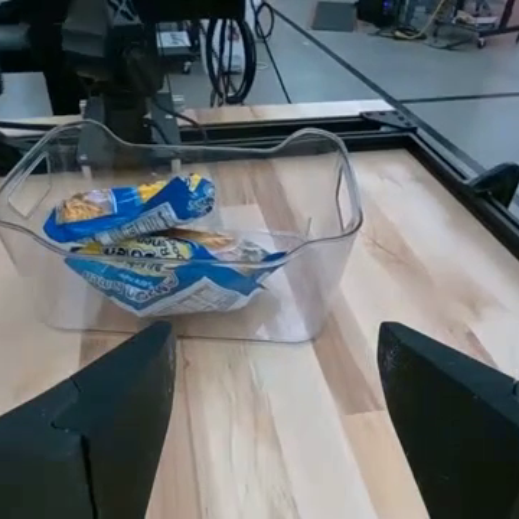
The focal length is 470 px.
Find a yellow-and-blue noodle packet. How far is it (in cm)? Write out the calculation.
Pixel: (111, 215)
Endpoints: (43, 226), (214, 199)
Size in the image = √((214 − 43)² + (226 − 199)²) = 173 px
Actual size ≈ 12.9 cm
Distance from the camera = focal length × actual size / size in the image = 470 × 12.9 / 173 = 35.0 cm
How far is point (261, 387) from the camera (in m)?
0.343
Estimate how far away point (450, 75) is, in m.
4.060
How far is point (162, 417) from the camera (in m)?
0.093
